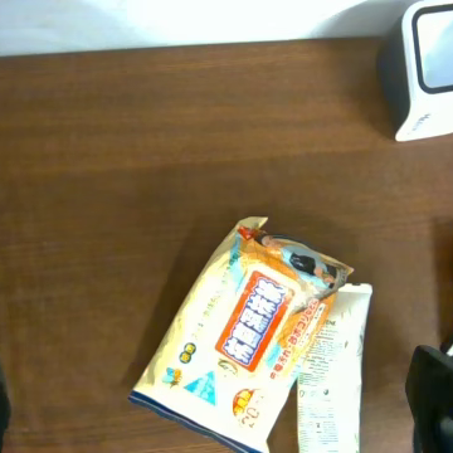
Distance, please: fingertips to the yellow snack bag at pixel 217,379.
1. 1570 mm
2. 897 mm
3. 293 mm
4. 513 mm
3

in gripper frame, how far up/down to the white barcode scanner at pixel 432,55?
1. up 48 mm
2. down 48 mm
1

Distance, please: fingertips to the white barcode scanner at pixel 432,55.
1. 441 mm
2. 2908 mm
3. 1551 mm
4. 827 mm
1

